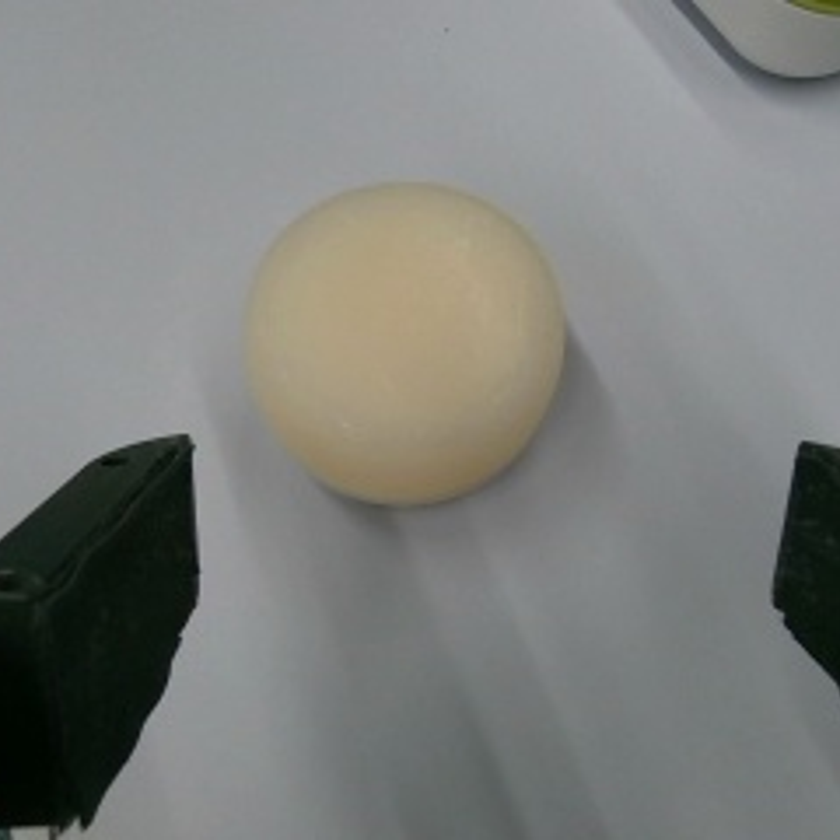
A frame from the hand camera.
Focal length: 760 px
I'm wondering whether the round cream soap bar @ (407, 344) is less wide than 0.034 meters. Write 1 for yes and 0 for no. 0
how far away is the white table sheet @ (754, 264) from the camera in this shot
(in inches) 7.5 inches
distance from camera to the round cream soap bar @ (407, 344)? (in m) 0.141 meters
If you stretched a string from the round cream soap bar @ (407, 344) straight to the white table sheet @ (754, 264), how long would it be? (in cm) 10.4 centimeters
